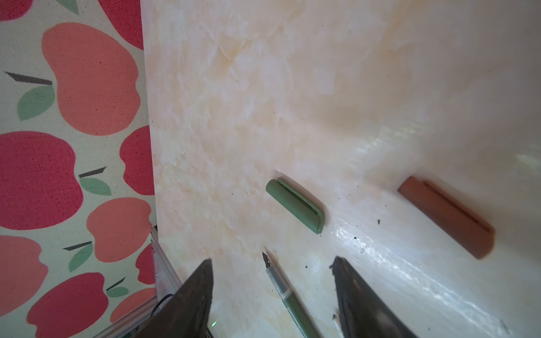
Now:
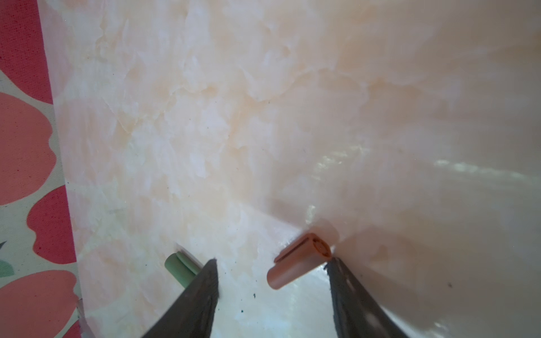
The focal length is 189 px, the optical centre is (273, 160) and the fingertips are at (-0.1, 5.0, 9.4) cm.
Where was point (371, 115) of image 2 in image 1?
out of view
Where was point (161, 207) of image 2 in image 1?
[261, 134]
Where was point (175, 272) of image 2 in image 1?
[278, 195]
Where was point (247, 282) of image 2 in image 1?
[371, 207]
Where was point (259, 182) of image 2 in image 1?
[422, 89]
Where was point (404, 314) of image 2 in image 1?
out of view
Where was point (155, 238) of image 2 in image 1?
[248, 167]
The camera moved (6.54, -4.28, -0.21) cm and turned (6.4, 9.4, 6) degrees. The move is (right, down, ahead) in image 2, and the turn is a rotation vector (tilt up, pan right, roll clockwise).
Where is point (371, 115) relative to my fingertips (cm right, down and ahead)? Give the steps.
In image 1: out of view, so can't triangulate
Estimated depth ≈ 7.9 cm
Right of the camera ≈ 4.1 cm
Down from the camera ≈ -1.7 cm
From the fingertips = (right, down, depth) - fingertips = (4.1, -1.7, 7.9) - (-0.1, 5.0, 9.4) = (4.2, -6.7, -1.5) cm
Is that point where the fingertips would close? no
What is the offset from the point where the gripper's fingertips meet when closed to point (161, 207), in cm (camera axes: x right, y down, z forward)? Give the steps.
In image 1: (261, 134)
Lens distortion: small
With the camera's turn undone = (261, 134) rotated by (-6.4, -9.4, -6) degrees = (228, 158)
Shift in x = 228 - 161 = 67 px
Pixels from centre = 228 - 273 = -45 px
Depth = (focal length * move right - pixels from centre * move ahead) / shift = (189 * 6.54 - (-45) * (-0.21)) / 67 = (1236.06 - 9.45) / 67 = 1226.61 / 67 = 18.3 cm
Right of the camera ≈ -10.8 cm
Down from the camera ≈ 4.3 cm
From the fingertips = (right, down, depth) - fingertips = (-10.8, 4.3, 18.3) - (-0.1, 5.0, 9.4) = (-10.7, -0.7, 8.9) cm
Is that point where the fingertips would close? no
